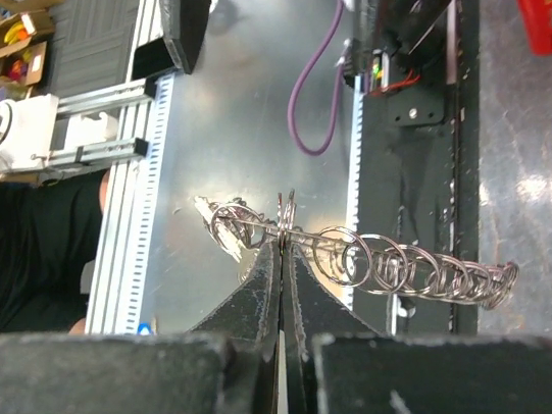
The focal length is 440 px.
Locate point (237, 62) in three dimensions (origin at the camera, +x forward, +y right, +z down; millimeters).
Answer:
(704, -62, -232)

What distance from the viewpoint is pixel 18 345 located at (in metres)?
0.035

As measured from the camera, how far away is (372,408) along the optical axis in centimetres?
3.1

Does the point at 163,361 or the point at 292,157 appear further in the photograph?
the point at 292,157

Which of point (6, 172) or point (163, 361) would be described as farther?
point (6, 172)

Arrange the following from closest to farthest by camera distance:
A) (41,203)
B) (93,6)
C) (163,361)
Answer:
(163,361) < (41,203) < (93,6)

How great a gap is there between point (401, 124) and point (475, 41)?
13.5 centimetres

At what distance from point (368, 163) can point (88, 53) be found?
7.372 ft

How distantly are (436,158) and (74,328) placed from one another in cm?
73.8

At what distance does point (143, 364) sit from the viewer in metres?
0.033

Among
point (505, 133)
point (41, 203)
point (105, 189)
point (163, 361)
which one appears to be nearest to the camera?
point (163, 361)

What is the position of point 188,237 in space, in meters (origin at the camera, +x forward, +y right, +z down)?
(0.687, -0.136, 0.046)

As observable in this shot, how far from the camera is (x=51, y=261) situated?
3.165 feet

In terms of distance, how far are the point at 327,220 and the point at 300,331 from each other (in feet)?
1.624

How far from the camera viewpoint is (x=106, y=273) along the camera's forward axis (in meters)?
0.761

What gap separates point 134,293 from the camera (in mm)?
719

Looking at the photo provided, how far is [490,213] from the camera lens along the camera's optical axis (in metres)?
0.472

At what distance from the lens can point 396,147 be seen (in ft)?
1.761

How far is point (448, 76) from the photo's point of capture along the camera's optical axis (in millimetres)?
524

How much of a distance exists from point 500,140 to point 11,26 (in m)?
2.866

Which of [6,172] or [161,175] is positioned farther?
[6,172]

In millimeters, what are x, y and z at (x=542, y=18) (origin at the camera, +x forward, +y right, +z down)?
(395, 247, -175)

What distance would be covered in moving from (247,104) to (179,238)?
0.768ft
